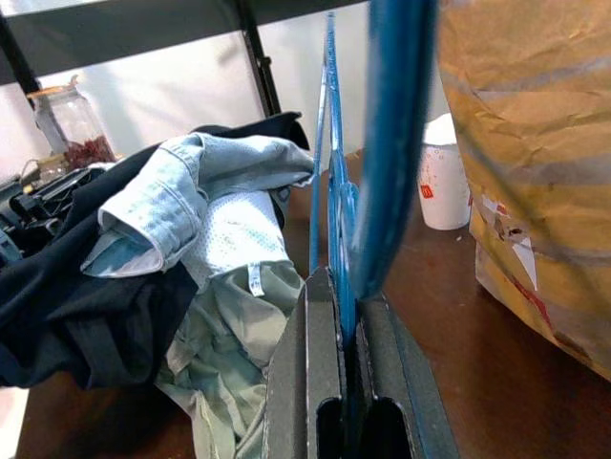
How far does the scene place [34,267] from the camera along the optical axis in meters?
0.293

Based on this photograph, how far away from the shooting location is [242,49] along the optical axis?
37.05 inches

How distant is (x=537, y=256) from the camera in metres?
0.252

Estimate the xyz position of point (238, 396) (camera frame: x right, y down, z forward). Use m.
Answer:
(-0.060, 0.151, 0.335)

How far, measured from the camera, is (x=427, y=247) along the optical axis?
19.21 inches

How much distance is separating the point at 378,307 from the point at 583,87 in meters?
0.178

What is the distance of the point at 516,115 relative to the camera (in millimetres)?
212

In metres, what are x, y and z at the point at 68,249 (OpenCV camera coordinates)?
(-0.191, 0.020, 0.305)

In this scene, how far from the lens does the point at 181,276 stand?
1.046 feet

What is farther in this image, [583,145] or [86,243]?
[86,243]

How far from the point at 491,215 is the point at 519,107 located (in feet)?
0.301

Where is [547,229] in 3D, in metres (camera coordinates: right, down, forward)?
(0.145, 0.003, 0.232)

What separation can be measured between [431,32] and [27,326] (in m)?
0.345

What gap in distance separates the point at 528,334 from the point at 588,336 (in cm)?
8.6

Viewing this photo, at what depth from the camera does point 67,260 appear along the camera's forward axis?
1.010ft

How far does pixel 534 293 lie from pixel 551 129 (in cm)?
12.5

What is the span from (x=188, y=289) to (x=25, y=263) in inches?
4.81

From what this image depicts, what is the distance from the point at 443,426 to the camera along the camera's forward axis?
2.50 inches

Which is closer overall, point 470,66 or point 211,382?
point 470,66

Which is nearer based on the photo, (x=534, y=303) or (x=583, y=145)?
(x=583, y=145)

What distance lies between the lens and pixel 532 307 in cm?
28.8
